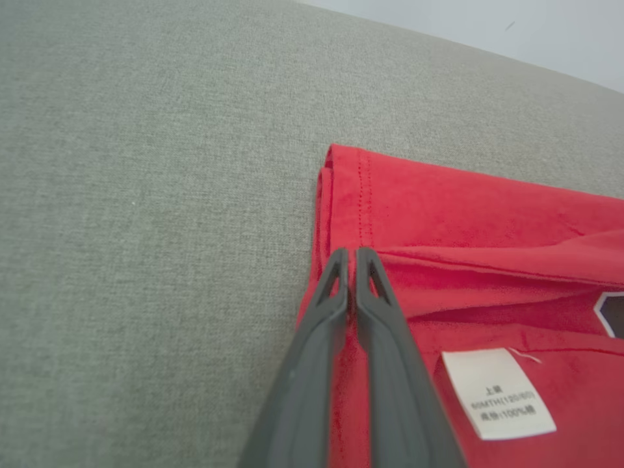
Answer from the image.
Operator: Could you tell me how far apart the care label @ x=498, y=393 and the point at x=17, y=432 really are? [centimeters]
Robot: Close to 14.3 centimeters.
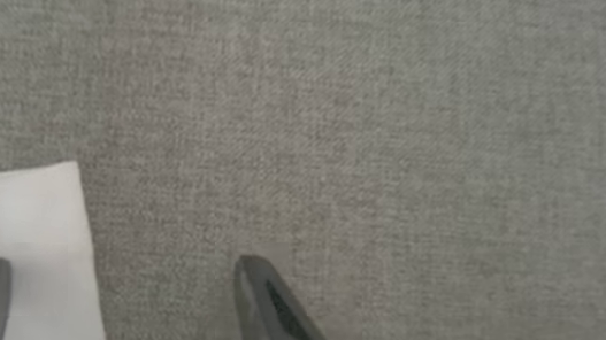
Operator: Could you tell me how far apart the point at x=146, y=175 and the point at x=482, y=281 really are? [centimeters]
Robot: Close to 7.2 centimeters.
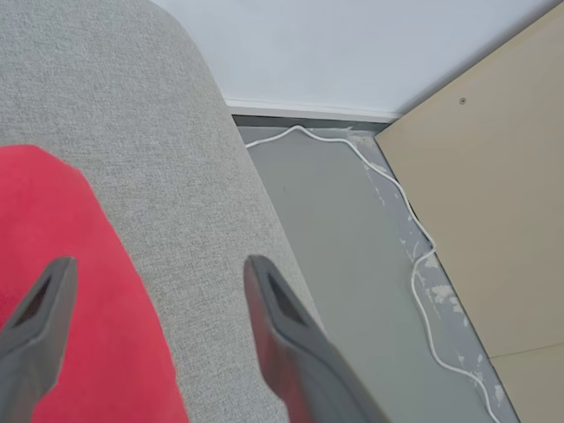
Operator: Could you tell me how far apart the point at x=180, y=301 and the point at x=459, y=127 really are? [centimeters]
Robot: Close to 85.1 centimeters.
